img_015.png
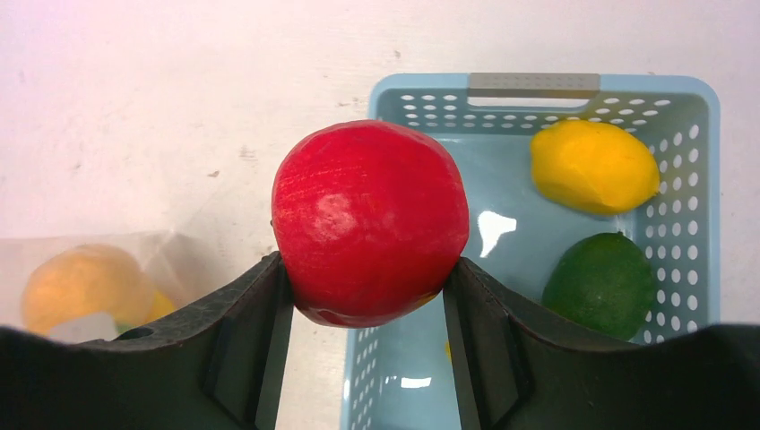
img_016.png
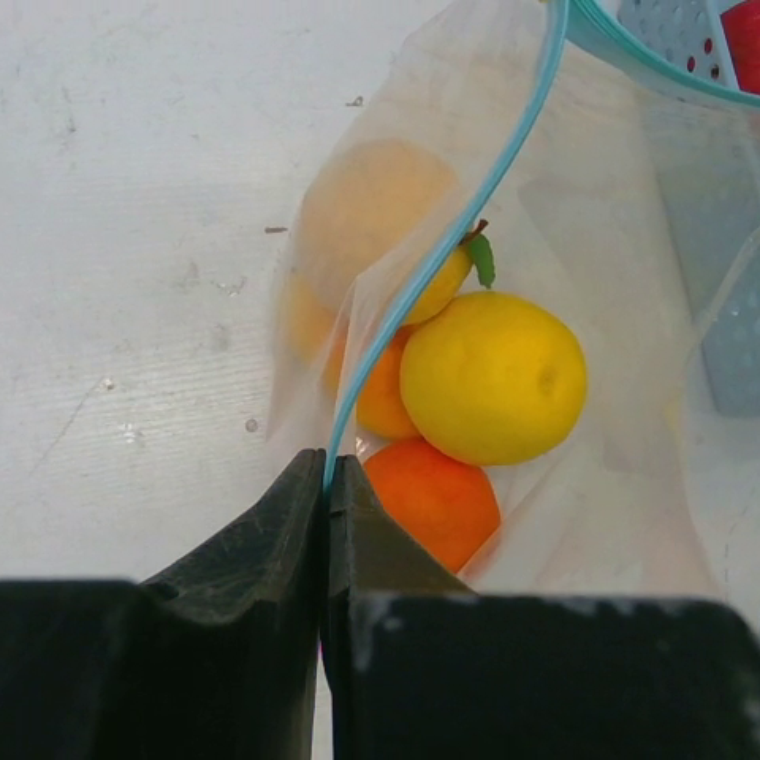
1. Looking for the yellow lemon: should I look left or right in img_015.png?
right
